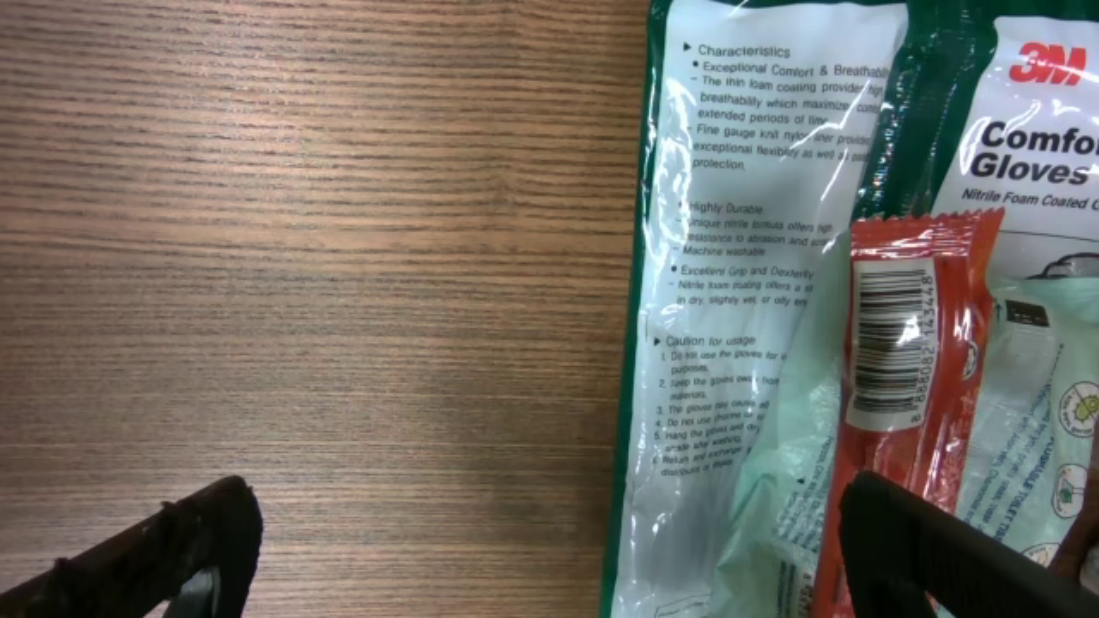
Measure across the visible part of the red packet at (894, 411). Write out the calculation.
Real size ≈ 2.6 cm
Edge pixels: (843, 406), (971, 420)
Size in pixels = sqrt((971 - 843)^2 + (420 - 406)^2) = 129 px
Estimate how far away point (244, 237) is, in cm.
14.2
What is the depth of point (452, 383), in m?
0.155
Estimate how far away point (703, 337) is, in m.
0.139
